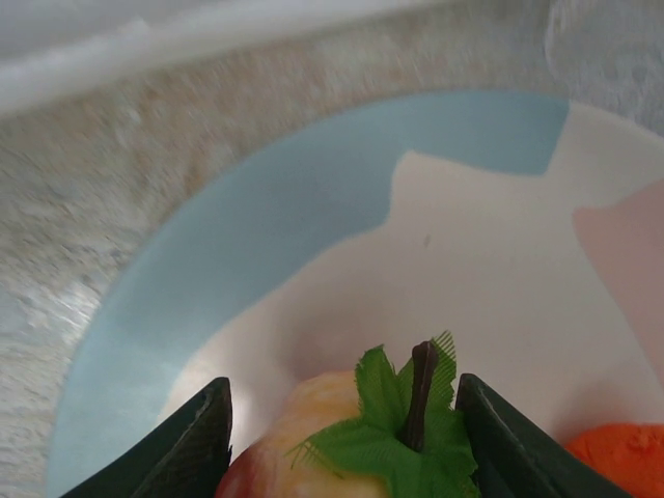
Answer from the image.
> Tell me: the point at (215, 383) or the point at (279, 24), which is nearer the camera?
The point at (215, 383) sits closer.
> From this vantage point, how far off is the red-yellow apple seen at (299, 438)? (in m)
0.078 m from the camera.
> If I'm looking through this camera, how far away is the point at (35, 255)? (in m)
0.112 m from the camera.
> I'm checking: the point at (520, 184) further than 0.1 m from the camera? Reply YES or NO.
YES.
> depth from camera for the point at (386, 327)
(in m)
0.123 m, roughly.
